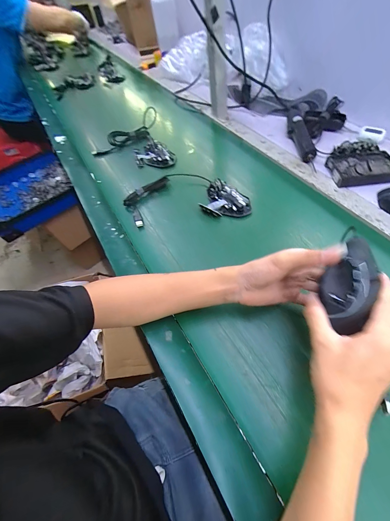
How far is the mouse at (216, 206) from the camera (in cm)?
47.3
